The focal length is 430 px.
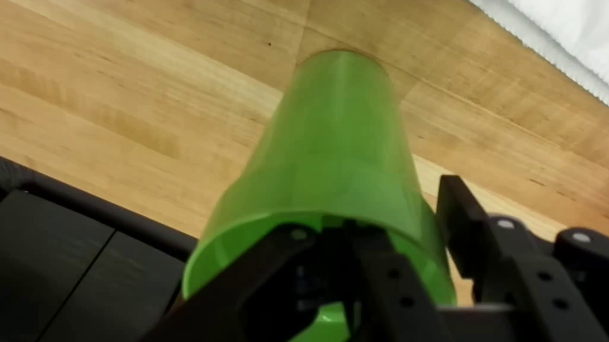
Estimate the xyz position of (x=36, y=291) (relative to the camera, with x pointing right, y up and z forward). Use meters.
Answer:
(-1.181, -0.532, 2.021)

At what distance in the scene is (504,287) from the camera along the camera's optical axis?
0.335 feet

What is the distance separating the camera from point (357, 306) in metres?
0.104

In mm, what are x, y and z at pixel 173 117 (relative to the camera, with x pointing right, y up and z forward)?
(-92, 38, 312)

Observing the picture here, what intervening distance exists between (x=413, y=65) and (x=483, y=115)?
52mm

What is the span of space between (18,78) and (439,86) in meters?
0.294

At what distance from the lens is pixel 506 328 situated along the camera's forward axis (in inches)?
3.45

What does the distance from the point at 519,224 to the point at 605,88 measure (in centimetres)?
14.5

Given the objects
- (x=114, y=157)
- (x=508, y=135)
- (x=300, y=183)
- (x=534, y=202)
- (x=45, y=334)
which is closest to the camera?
(x=300, y=183)

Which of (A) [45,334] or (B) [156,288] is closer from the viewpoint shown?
(A) [45,334]

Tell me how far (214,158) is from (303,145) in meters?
0.185

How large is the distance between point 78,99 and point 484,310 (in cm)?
31.7

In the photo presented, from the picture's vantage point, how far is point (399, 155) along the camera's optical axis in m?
0.167

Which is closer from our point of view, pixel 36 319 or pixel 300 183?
pixel 300 183

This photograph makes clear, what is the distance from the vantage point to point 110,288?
83.51 inches

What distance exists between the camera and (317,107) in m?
0.182

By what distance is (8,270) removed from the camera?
202.5 centimetres

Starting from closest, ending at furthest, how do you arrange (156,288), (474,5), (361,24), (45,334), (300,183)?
(300,183) → (474,5) → (361,24) → (45,334) → (156,288)

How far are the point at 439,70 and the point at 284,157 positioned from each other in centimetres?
12.5

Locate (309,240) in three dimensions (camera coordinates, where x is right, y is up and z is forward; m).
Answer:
(0.001, -0.018, 0.115)

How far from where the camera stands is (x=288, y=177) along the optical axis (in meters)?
0.142

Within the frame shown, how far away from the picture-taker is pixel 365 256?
10.3 cm
